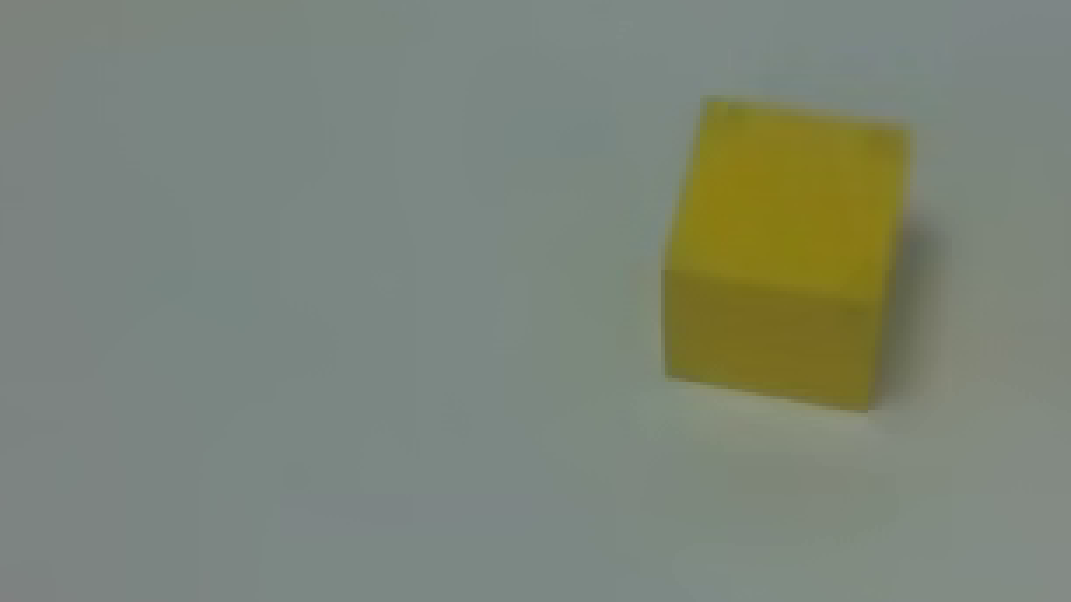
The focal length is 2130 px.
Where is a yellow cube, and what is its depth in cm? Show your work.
Location: (785, 250)
Endpoints: (760, 394), (804, 114)
Apparent size = √((804 - 760)² + (394 - 114)²) = 283 px
Actual size ≈ 5.4 cm
Depth = focal length × actual size / apparent size = 2130 × 5.4 / 283 = 40.6 cm
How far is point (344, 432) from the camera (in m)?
0.410
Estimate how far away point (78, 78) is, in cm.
47.0
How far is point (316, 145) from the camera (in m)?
0.456
